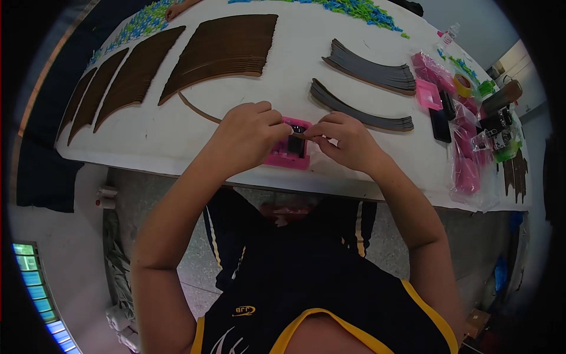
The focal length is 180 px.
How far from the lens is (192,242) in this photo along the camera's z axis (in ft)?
3.365

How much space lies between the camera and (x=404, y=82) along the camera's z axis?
400 millimetres

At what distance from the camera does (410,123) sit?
38.2 centimetres

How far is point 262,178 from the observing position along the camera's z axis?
1.392ft

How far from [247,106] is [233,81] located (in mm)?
214

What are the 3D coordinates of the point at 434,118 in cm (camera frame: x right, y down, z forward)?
(46.1, -18.2, 37.9)

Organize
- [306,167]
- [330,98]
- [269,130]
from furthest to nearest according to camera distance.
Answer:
[330,98] > [306,167] > [269,130]

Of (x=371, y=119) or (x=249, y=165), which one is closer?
(x=249, y=165)

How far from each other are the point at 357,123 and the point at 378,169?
0.087 metres

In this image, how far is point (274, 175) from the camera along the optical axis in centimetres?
41.5

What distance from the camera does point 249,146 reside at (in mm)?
233

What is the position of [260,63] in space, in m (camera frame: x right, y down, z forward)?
(-0.056, -0.300, 0.397)

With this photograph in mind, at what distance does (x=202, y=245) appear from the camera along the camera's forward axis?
1.020 metres

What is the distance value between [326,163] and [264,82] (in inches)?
9.88

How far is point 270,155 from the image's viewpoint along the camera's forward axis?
33.4 centimetres

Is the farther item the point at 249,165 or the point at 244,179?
the point at 244,179

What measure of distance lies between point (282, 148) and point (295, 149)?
0.027 meters

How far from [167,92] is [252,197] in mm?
783

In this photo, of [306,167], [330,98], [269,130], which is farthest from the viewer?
[330,98]

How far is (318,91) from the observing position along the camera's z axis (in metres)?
0.393

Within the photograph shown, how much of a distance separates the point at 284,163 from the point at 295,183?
0.100 m

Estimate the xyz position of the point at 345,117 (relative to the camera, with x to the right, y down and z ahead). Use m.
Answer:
(0.112, -0.109, 0.295)
